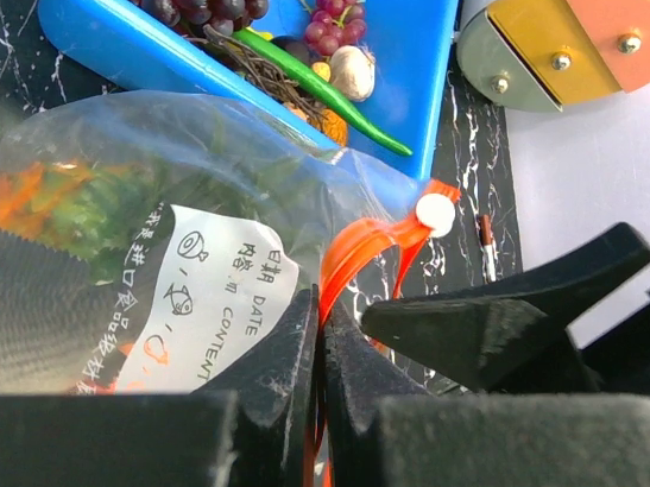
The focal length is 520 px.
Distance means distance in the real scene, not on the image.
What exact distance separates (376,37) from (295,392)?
1.579ft

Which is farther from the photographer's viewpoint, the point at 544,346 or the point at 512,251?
the point at 512,251

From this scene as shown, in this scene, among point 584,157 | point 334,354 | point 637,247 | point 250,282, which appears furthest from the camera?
point 584,157

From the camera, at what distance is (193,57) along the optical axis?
0.885 feet

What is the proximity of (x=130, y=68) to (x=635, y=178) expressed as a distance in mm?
685

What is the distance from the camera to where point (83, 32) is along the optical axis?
30.0cm

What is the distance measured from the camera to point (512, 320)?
0.216 metres

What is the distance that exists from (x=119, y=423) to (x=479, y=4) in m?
0.645

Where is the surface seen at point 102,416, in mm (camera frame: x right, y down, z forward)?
(-15, 11, 34)

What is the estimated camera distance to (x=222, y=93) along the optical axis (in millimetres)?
285

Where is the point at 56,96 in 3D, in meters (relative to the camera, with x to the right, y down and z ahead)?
(-0.180, -0.098, 0.341)

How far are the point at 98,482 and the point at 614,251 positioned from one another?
21.9 cm

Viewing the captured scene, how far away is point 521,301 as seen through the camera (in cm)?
21.1

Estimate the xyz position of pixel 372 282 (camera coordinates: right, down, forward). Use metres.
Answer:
(0.050, 0.041, 0.544)

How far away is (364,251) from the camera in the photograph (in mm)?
134

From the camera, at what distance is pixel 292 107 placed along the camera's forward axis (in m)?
0.371

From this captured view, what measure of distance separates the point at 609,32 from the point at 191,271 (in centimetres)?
57.8

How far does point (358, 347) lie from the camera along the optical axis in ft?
0.321

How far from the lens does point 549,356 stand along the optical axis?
22.4 centimetres

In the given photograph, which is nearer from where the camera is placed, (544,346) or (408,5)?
(544,346)

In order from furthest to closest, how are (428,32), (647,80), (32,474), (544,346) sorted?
1. (647,80)
2. (428,32)
3. (544,346)
4. (32,474)

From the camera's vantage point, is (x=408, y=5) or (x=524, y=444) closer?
(x=524, y=444)

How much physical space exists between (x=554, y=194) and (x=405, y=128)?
0.462 m
